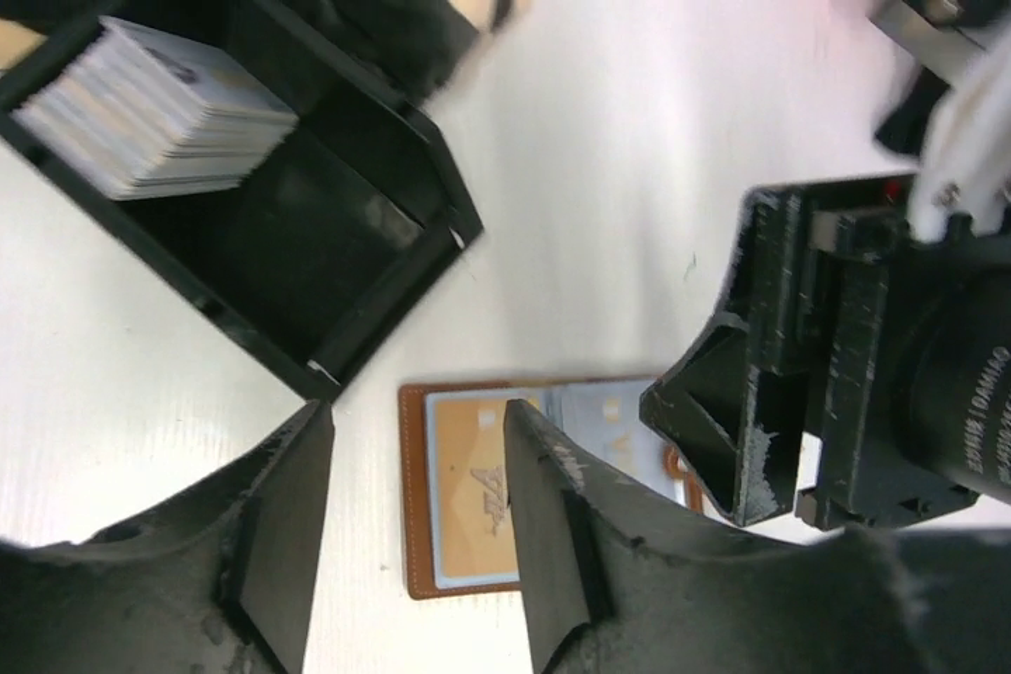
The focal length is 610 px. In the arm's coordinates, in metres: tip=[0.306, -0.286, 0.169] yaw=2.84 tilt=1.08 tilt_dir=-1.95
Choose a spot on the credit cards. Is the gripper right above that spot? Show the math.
Credit cards: at (152, 104)
Going straight down, the gripper lands at: (378, 436)
Error right in the picture ≈ -0.095 m
Error up in the picture ≈ 0.128 m
Picture right, in the arm's axes = (cos(yaw), sin(yaw)) = (cos(2.84), sin(2.84)) = (-0.955, 0.297)
Picture up, in the arm's axes = (-sin(yaw), cos(yaw)) = (-0.297, -0.955)
Move = error right · picture right + error up · picture up = -0.095 · (-0.955, 0.297) + 0.128 · (-0.297, -0.955) = (0.053, -0.150) m
Goal = tip + move = (0.306, -0.286) + (0.053, -0.150) = (0.359, -0.436) m
Length of the move = √(0.053² + (-0.150)²) = 0.159 m
Lined up (within 0.02 m)? 0.159 ≥ 0.02, so no
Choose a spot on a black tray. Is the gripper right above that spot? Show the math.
Black tray: at (228, 318)
Going straight down, the gripper lands at: (378, 436)
Error right in the picture ≈ -0.062 m
Error up in the picture ≈ 0.042 m
Picture right, in the arm's axes = (cos(yaw), sin(yaw)) = (cos(2.84), sin(2.84)) = (-0.955, 0.297)
Picture up, in the arm's axes = (-sin(yaw), cos(yaw)) = (-0.297, -0.955)
Move = error right · picture right + error up · picture up = -0.062 · (-0.955, 0.297) + 0.042 · (-0.297, -0.955) = (0.047, -0.059) m
Goal = tip + move = (0.306, -0.286) + (0.047, -0.059) = (0.353, -0.345) m
Length of the move = √(0.047² + (-0.059)²) = 0.075 m
Lined up (within 0.02 m)? 0.075 ≥ 0.02, so no
